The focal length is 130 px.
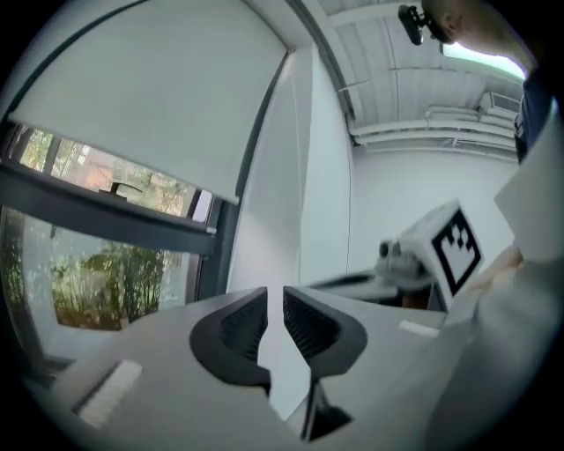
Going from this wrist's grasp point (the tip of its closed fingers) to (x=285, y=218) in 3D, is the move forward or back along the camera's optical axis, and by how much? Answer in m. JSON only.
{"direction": "forward", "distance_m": 0.200}

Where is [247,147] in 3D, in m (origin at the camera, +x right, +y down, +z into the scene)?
(-0.113, -0.274, 0.436)

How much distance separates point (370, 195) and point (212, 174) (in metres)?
1.738

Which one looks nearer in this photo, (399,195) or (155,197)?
(155,197)

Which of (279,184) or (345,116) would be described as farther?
(345,116)

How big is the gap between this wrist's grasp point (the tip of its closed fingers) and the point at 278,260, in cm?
18.7

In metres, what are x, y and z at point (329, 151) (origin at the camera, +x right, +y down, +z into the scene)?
(0.200, -0.287, 0.471)

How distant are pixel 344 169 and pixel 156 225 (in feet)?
3.060

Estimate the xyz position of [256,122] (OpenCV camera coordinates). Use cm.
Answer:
(-9.1, -40.6, 45.8)

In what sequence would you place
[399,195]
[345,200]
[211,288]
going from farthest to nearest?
[399,195] > [345,200] > [211,288]

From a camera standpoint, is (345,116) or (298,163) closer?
(298,163)

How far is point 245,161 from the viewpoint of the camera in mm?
434

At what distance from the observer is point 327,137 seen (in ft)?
1.522

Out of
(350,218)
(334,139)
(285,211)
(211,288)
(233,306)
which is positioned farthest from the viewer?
(350,218)

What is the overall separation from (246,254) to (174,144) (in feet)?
1.125

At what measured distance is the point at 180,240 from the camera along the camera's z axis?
32.0 centimetres

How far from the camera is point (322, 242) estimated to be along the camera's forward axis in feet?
1.295

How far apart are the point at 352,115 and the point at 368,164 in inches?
27.16

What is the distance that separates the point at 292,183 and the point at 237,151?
23.6cm

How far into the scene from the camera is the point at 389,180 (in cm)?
134.6

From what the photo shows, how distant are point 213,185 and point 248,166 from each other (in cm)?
15.4

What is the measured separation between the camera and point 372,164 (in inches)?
59.61

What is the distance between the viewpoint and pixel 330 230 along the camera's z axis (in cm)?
47.1

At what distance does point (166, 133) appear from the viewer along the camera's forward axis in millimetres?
225

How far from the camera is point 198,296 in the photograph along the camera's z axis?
0.417 metres

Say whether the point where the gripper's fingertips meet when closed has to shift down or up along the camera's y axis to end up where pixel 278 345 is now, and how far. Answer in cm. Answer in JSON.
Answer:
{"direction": "down", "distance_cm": 22.9}

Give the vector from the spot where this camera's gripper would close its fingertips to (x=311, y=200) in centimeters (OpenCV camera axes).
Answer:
(7.3, -11.0, 20.8)
